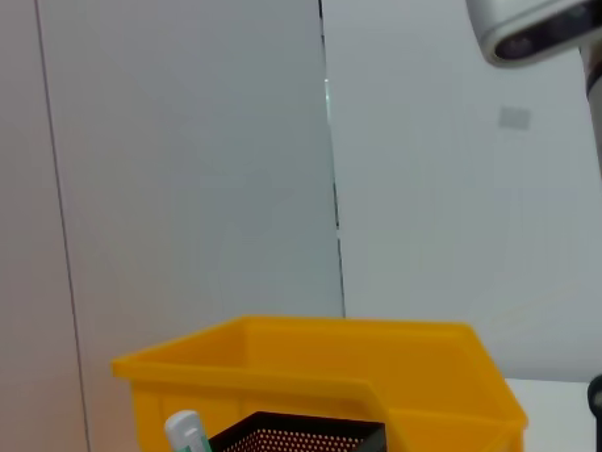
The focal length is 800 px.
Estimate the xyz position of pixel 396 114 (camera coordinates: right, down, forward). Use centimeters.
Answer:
(10.2, -11.9, 85.7)

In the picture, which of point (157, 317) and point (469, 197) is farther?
point (469, 197)

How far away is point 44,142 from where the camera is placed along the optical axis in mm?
528

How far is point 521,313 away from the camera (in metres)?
0.823

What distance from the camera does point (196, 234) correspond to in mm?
663

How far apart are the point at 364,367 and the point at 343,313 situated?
0.352m

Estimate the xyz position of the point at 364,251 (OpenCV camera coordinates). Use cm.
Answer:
(7.1, 2.9, 88.6)

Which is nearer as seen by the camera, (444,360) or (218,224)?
(444,360)

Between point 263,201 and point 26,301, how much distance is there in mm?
295

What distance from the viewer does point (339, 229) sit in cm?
89.5

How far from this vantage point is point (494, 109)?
815mm

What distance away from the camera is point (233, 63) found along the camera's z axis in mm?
730

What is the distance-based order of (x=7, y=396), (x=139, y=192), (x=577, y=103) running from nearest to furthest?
1. (x=7, y=396)
2. (x=139, y=192)
3. (x=577, y=103)

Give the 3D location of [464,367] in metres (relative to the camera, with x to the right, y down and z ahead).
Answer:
(0.106, 0.091, 0.512)

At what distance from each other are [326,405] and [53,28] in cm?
31.2

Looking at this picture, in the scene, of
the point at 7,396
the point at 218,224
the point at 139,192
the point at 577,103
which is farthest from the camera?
the point at 577,103

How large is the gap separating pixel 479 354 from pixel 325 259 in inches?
14.53

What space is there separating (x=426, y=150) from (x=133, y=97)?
0.353 meters

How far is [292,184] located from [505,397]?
367mm

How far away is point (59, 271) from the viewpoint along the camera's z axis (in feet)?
1.743

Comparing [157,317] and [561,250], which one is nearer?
[157,317]

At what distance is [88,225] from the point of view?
0.557 m

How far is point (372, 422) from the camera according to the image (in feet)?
1.216
